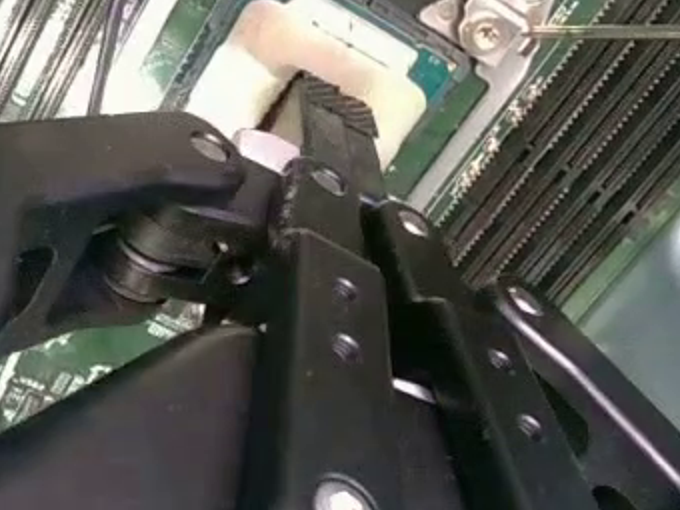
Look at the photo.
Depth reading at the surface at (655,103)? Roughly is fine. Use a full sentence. The surface at (655,103) appears at a camera distance of 18 cm.
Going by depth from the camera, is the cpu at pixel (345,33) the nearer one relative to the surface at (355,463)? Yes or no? No
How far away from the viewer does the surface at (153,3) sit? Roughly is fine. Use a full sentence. In this image, the depth of the surface at (153,3) is roughly 15 cm.
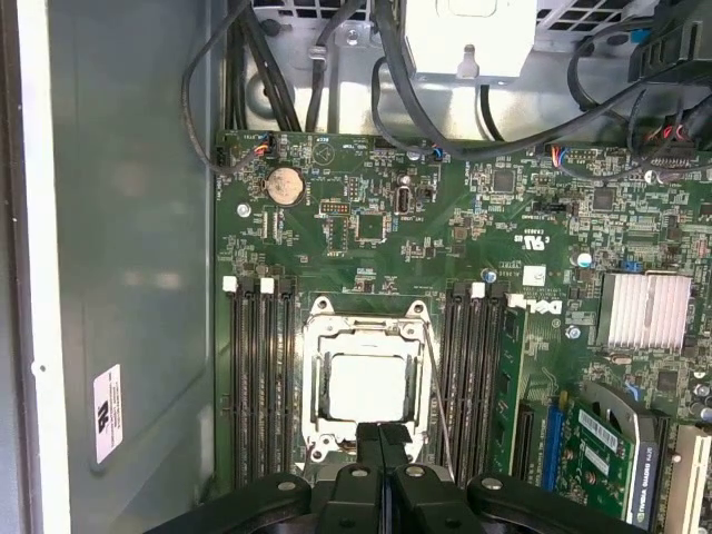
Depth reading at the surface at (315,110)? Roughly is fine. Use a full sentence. The surface at (315,110) appears at a camera distance of 26 cm.
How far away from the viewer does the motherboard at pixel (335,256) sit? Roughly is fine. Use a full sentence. In this image, the depth of the motherboard at pixel (335,256) is roughly 26 cm.
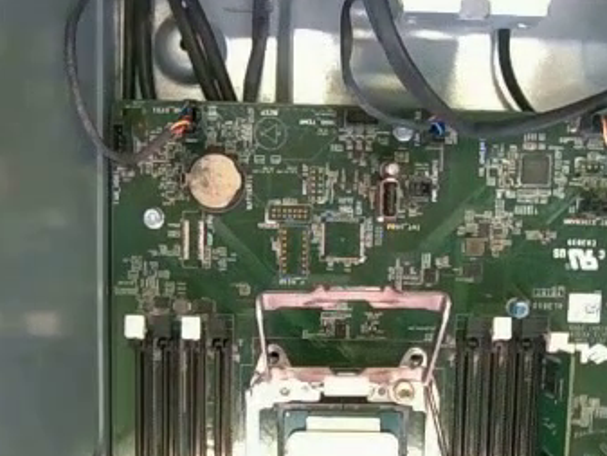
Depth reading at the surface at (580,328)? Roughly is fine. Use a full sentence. The surface at (580,328) appears at a camera distance of 28 cm.
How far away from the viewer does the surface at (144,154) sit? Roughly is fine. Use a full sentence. In this image, the depth of the surface at (144,154) is roughly 27 cm.
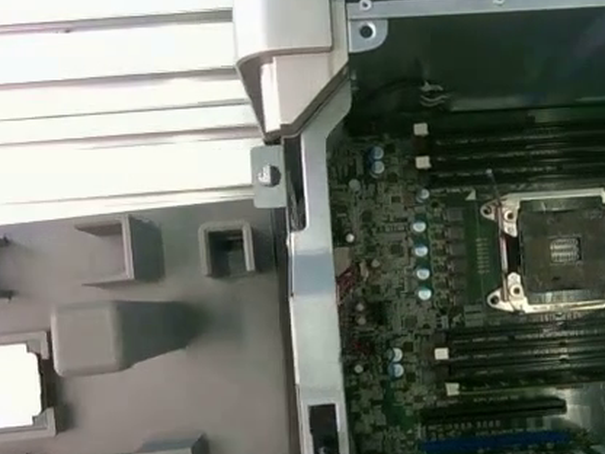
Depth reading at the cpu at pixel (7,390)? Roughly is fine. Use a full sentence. The cpu at pixel (7,390) appears at a camera distance of 35 cm.
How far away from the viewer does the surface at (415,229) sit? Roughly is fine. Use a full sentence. In this image, the depth of the surface at (415,229) is roughly 35 cm.
